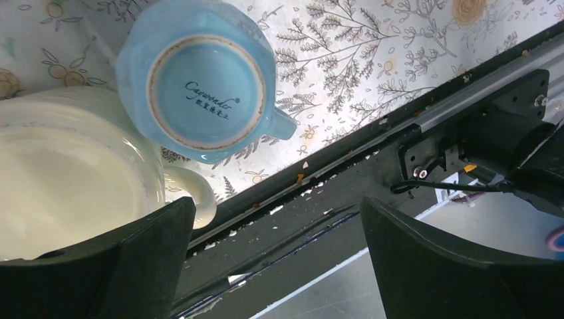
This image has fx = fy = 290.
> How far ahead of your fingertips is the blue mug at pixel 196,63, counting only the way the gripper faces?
Approximately 18 mm.
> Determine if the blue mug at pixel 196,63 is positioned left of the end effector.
yep
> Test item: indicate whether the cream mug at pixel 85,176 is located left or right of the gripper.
Hmm, left.
